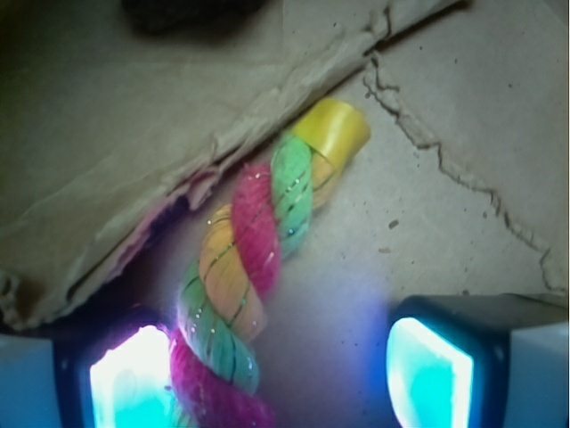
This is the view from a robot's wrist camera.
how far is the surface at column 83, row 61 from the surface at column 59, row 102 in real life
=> 0.012 meters
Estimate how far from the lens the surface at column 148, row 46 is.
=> 0.072 meters
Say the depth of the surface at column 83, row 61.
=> 0.071 meters
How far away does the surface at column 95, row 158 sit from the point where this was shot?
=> 0.070 meters
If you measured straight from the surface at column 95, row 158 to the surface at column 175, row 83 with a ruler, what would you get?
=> 0.027 meters
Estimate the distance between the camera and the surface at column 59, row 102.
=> 0.070 meters
